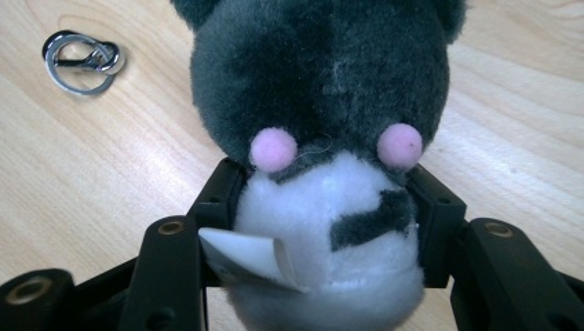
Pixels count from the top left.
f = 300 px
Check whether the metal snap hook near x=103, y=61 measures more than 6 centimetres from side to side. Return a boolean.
False
